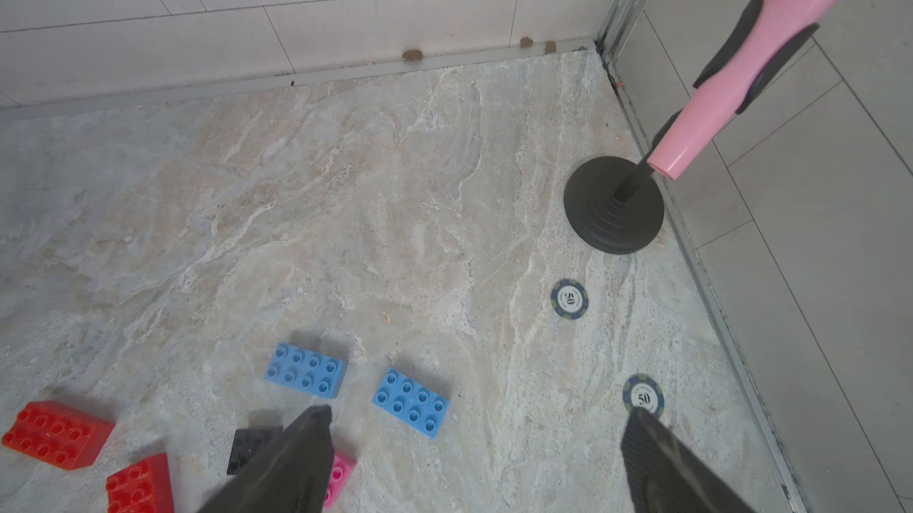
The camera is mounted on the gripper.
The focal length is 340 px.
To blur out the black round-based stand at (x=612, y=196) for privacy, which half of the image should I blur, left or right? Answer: right
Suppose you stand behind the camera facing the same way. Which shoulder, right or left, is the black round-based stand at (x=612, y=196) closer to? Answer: right
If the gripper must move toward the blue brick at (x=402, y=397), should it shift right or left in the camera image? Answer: left
